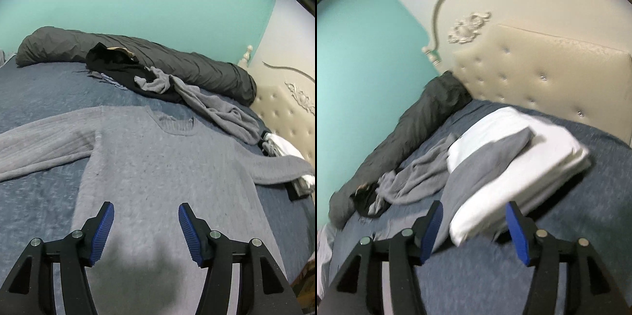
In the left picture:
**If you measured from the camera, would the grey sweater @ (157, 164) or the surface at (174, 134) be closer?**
The grey sweater @ (157, 164) is in front.

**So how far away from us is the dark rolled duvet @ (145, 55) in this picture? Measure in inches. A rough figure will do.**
Somewhere near 29 inches.

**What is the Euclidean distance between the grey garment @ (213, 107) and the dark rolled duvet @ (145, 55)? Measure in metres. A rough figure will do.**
~0.49 metres

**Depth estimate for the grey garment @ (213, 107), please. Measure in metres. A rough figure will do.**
That's 0.60 metres.

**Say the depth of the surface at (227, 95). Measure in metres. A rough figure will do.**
It's about 0.97 metres away.

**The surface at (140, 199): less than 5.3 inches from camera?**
no

